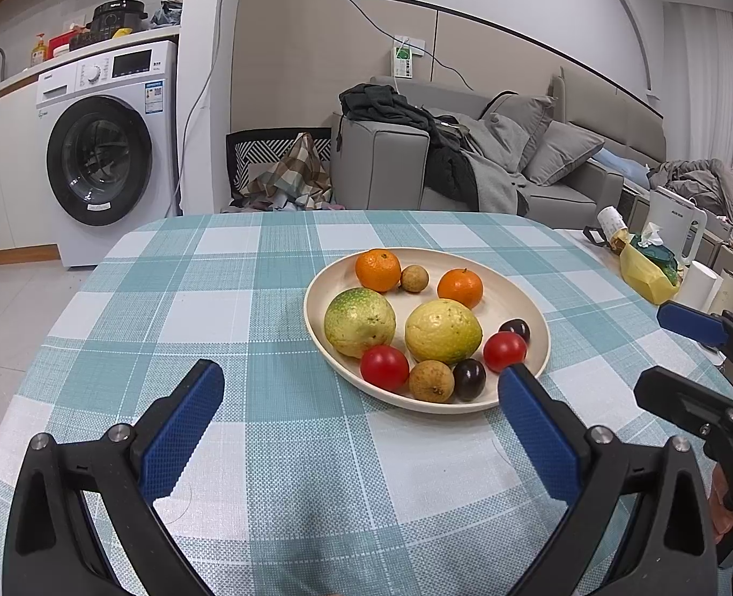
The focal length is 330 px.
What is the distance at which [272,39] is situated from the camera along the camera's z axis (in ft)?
3.731

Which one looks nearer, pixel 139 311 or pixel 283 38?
pixel 139 311

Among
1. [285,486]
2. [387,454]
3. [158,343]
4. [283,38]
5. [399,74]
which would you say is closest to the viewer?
[285,486]

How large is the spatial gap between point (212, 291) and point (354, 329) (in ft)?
0.525

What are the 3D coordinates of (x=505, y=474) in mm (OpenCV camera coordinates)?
(82, 106, 162)

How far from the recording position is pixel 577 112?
152.5 centimetres

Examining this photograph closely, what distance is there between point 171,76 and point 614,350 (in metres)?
1.281

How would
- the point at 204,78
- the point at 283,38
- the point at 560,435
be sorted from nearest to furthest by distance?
the point at 560,435 → the point at 204,78 → the point at 283,38

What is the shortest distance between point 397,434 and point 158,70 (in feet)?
3.814

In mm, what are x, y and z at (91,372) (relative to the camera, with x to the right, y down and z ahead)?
(-203, 62, 177)

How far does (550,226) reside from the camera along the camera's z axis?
1.201 meters

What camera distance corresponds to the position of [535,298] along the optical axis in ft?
1.070

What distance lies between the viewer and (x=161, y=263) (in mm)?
310

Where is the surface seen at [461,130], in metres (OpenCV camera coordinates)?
(0.370, -0.636, 1.112)

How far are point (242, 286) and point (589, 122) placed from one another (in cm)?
233.1

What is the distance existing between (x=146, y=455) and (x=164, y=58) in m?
1.163

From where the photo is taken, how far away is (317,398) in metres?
0.203

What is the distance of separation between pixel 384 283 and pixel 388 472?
0.545ft

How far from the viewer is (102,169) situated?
38.44 inches

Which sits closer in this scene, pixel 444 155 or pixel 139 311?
pixel 139 311

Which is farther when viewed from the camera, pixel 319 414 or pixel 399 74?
pixel 399 74

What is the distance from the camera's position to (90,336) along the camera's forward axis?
0.205 metres

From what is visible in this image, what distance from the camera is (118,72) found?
0.644 m
